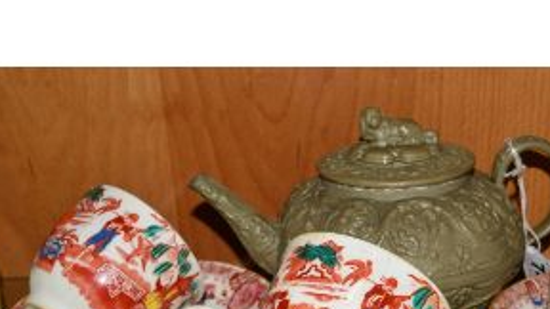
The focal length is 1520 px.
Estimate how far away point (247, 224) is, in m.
0.780
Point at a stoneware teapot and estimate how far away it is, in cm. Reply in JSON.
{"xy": [409, 206], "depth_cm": 73.4}
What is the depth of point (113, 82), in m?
0.820
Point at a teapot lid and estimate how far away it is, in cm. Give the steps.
Pixel: (396, 155)
Opposite edges: (317, 163), (472, 155)
Size in the image = √((472 - 317)² + (163 - 155)²) = 155 px
Real size ≈ 7.6 cm
Distance from the camera = focal length · real size / size in the image = 1520 · 7.6 / 155 = 74.5 cm
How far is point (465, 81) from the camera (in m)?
0.822
